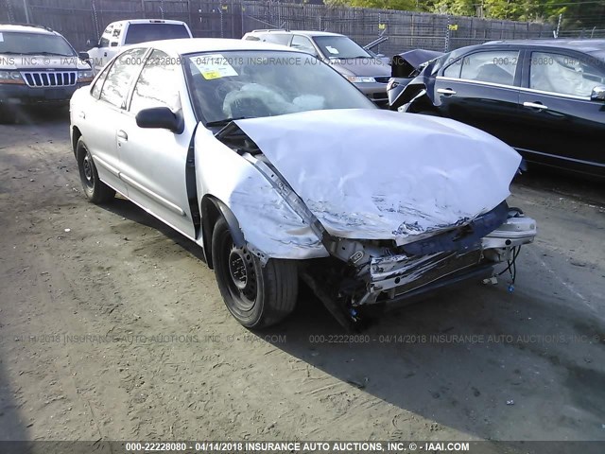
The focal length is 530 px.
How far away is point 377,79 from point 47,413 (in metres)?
9.89

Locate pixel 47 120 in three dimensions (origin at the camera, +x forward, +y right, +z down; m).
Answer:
(11.40, -5.49, -2.29)

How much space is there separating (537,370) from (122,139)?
149 inches

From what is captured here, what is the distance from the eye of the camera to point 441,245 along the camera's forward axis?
296 cm

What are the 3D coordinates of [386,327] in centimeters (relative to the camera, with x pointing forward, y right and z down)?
(350, 55, 67)

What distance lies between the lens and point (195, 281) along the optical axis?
4203 millimetres

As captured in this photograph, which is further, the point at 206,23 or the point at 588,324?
the point at 206,23

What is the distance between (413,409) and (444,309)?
107 cm

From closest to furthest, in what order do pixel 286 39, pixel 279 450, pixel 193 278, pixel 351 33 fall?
pixel 279 450 → pixel 193 278 → pixel 286 39 → pixel 351 33

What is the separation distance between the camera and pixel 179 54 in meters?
4.29

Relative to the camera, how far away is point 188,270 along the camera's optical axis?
4398 mm

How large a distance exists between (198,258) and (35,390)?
6.04 feet

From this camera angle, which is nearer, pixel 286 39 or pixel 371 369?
pixel 371 369

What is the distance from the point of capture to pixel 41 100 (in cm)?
1080

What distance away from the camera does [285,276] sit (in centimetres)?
316

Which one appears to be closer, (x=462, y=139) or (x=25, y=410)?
(x=25, y=410)

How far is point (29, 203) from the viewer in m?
6.07

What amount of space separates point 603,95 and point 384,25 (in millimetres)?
18261

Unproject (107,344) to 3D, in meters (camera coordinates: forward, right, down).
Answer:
(3.40, -1.25, 0.76)

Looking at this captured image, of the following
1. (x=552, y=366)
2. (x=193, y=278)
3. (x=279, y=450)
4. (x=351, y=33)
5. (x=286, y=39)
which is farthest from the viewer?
(x=351, y=33)

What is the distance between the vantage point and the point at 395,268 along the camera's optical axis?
2.89 m

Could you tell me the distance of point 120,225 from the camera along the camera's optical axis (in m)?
5.40

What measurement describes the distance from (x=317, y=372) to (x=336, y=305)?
407 mm
